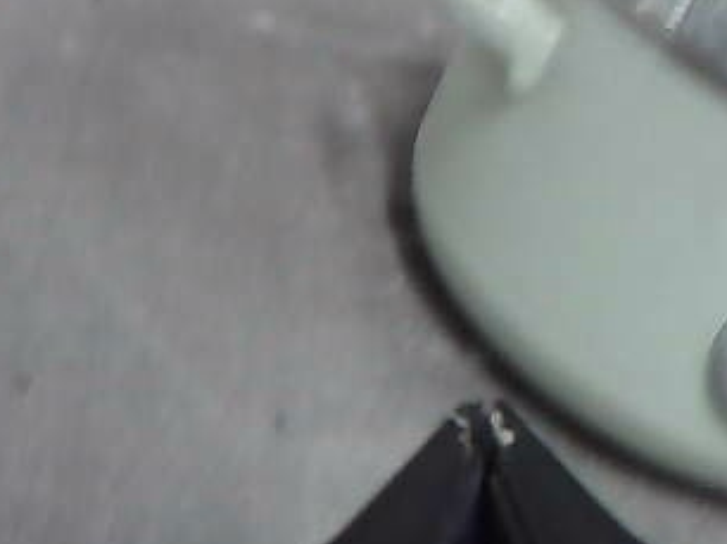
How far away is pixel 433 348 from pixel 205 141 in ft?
0.45

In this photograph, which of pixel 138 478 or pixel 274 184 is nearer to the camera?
pixel 138 478

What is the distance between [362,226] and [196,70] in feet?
0.40

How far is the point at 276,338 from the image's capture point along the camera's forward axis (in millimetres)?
371

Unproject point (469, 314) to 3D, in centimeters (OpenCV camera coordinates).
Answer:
(3.8, 1.5, 38.3)

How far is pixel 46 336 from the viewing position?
1.127 feet

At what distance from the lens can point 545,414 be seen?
0.38 meters

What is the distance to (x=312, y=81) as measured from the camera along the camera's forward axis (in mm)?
523

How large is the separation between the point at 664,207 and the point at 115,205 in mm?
202

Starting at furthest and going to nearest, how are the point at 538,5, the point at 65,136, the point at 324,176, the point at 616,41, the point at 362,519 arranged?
the point at 324,176, the point at 65,136, the point at 538,5, the point at 616,41, the point at 362,519

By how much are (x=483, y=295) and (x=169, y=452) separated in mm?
116

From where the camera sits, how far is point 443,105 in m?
0.40

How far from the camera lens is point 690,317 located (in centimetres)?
31.3

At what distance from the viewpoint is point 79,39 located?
0.49 meters

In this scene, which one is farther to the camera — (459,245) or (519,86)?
(459,245)

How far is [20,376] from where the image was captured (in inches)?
12.91

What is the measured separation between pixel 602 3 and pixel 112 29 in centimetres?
26.9

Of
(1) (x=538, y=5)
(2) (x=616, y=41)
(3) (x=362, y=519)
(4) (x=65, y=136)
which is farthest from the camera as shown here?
(4) (x=65, y=136)

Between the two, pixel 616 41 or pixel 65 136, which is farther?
pixel 65 136

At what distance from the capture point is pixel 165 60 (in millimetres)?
498

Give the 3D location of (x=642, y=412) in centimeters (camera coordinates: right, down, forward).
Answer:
(8.9, 4.5, 33.8)

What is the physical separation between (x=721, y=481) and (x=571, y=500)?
26.7 centimetres

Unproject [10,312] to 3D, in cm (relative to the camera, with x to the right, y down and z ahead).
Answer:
(-10.7, 1.2, 34.6)
